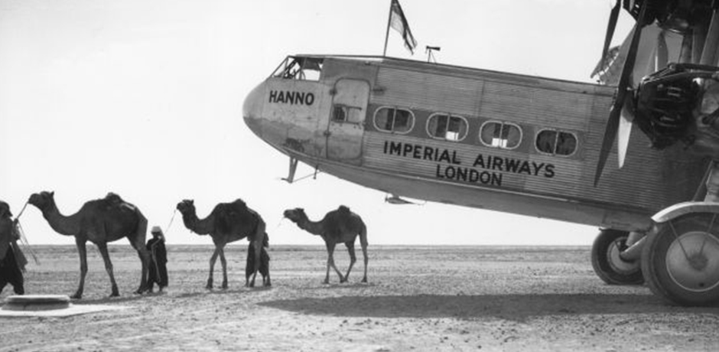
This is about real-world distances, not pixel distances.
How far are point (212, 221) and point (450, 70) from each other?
8321mm

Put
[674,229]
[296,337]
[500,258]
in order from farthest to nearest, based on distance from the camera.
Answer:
[500,258] > [674,229] > [296,337]

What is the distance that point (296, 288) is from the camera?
27953 millimetres

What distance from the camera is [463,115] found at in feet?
79.7

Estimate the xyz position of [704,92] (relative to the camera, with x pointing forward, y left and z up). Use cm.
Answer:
(2092, -691, 167)

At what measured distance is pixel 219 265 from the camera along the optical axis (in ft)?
175

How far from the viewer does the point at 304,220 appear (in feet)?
104

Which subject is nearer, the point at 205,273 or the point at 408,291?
the point at 408,291

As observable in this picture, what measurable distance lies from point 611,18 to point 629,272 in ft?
28.1

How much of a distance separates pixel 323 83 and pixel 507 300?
6.90m

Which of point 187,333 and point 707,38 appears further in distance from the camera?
point 707,38

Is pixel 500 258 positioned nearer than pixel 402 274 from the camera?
No

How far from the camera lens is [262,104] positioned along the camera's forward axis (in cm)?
2616

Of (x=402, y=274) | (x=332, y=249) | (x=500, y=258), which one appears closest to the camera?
(x=332, y=249)

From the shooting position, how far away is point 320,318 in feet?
61.5

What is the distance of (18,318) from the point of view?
63.7ft

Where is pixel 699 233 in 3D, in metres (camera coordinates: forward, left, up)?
(20.83, -6.79, -1.14)

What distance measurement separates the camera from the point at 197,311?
20766 millimetres

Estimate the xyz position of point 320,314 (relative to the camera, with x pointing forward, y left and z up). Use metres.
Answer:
(19.41, 0.72, -2.58)

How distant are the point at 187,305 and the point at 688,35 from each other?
13485 mm

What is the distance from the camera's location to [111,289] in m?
27.9

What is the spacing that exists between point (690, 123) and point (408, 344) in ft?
30.1

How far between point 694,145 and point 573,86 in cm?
374
